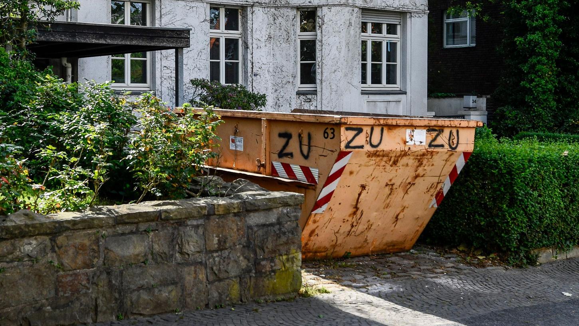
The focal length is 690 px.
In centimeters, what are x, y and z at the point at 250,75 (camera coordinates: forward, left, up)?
(1658, 94, 210)

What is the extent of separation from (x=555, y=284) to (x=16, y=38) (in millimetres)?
7925

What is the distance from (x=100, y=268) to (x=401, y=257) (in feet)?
13.7

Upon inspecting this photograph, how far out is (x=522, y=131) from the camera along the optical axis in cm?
1939

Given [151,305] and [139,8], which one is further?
[139,8]

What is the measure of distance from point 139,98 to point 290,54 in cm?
1104

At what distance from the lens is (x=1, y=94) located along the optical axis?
286 inches

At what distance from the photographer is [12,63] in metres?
8.54

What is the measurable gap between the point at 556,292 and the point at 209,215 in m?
3.91

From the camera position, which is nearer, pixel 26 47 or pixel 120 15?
pixel 26 47

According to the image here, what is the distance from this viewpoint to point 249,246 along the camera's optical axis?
5.85 m

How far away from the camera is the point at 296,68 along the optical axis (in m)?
17.1

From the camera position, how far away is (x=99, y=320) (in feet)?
16.7

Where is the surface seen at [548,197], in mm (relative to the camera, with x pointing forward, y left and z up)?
(8250, -3080, -411)

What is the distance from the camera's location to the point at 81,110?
6.24 m

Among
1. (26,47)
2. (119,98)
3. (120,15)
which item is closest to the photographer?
(119,98)

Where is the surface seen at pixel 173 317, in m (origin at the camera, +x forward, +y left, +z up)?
(5.36, 0.89, -1.19)

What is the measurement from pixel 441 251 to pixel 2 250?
5536 mm

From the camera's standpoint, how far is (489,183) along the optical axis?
8.14 meters

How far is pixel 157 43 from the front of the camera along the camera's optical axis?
39.2 feet

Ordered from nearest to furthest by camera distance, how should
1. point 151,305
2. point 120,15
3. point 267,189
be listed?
1. point 151,305
2. point 267,189
3. point 120,15

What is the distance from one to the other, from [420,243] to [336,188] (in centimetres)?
232
